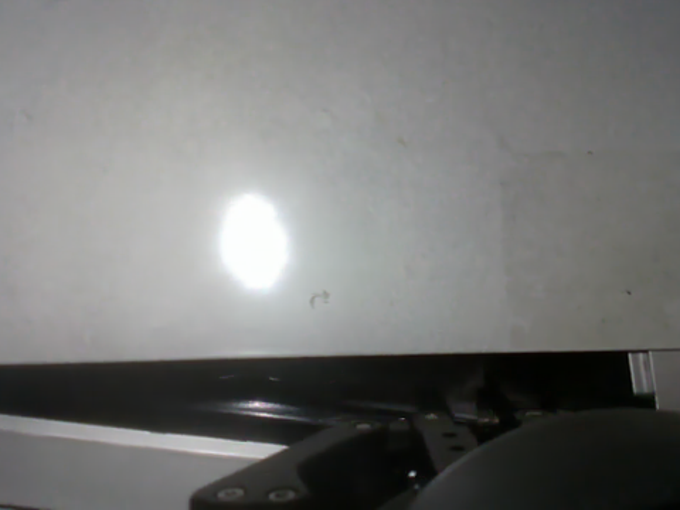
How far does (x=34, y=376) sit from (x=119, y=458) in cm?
3.9

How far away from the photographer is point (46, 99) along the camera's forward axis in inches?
8.83

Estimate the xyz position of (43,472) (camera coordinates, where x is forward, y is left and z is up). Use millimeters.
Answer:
(204, 94, -69)

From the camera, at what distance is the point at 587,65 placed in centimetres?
22.4

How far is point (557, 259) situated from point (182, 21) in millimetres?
154

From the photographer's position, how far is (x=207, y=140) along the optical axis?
22.1 centimetres

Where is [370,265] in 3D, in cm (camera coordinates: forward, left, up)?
(21.2, -1.0, -0.4)

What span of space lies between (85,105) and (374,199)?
0.344ft

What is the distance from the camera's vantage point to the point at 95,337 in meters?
0.21

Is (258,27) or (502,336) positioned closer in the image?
(502,336)

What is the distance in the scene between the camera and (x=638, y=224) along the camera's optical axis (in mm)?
213

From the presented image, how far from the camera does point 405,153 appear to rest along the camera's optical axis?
219mm

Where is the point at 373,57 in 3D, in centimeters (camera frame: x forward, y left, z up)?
(22.6, -1.2, 7.0)

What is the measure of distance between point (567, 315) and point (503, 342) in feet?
0.07

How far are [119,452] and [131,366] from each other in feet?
0.09

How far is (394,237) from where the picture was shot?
8.40 inches

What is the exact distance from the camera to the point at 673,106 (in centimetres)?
22.1

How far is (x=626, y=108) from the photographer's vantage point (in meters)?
0.22

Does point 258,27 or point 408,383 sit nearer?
point 408,383

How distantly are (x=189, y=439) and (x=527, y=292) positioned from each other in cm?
12.0
